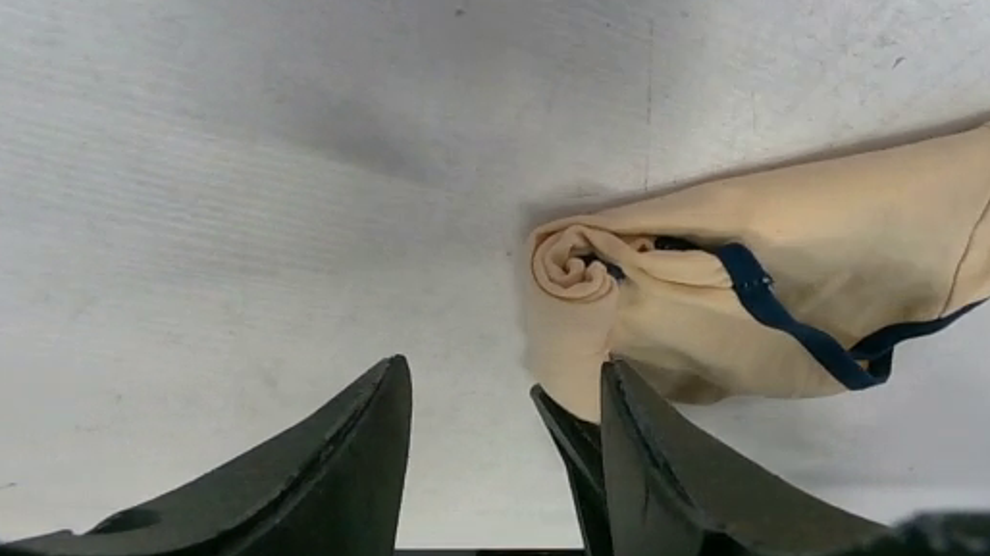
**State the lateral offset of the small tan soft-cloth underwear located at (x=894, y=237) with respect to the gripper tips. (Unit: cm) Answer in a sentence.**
My estimate is 10.7 centimetres to the right.

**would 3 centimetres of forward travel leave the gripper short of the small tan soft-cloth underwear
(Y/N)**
Y

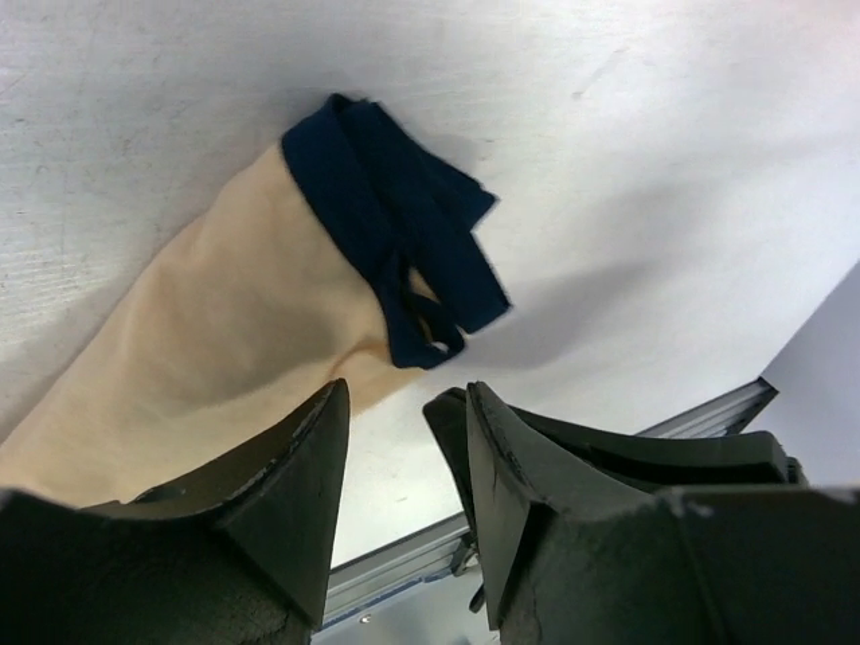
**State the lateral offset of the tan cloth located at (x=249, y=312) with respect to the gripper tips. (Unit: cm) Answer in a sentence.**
My estimate is 4.2 centimetres to the left.

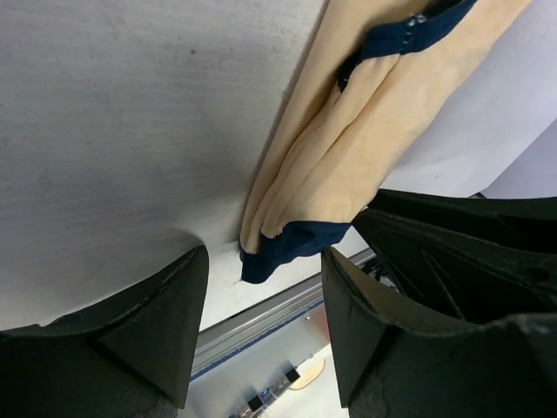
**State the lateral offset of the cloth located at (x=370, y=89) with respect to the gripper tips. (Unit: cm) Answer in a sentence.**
My estimate is 3.4 centimetres to the right.

